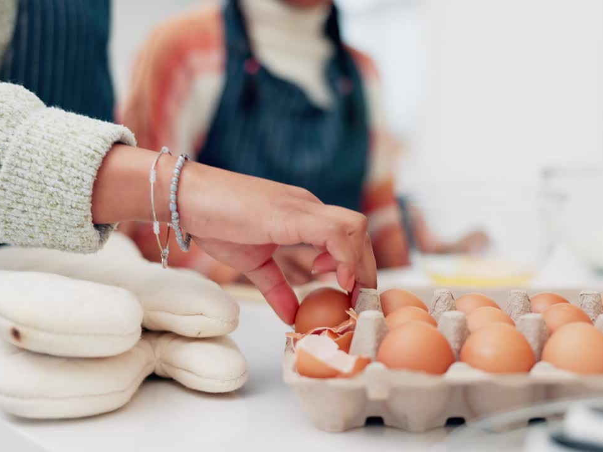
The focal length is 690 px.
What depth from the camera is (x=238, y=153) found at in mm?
1561

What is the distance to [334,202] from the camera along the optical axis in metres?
1.61

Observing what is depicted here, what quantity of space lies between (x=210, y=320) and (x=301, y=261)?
324mm

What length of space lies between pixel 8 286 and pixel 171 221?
0.14 m

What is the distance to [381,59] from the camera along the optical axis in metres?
3.75

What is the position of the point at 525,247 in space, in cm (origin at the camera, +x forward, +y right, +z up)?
(123, 40, -4)

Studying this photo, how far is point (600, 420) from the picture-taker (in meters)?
0.35

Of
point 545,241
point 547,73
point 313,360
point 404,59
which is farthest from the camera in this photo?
point 404,59

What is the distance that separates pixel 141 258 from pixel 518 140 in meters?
2.60

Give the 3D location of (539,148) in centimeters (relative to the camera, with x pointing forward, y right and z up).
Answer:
(303, 105, 34)

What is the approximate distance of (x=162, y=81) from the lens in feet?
4.84

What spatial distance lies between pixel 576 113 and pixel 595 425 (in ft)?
9.16

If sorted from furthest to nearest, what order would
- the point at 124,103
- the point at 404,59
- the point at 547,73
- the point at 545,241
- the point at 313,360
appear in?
1. the point at 404,59
2. the point at 547,73
3. the point at 124,103
4. the point at 545,241
5. the point at 313,360

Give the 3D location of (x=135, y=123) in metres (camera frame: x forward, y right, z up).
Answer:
(1.45, -0.35, 0.22)

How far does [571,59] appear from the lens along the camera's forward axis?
286cm

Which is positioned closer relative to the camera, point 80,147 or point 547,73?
point 80,147

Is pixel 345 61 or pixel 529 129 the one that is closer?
pixel 345 61

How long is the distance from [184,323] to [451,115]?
2952mm

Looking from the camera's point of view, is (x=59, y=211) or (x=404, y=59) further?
(x=404, y=59)

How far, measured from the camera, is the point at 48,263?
2.28ft

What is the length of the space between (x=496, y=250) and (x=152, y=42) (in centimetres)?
85

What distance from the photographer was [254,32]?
1.59m

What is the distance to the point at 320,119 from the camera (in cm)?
160
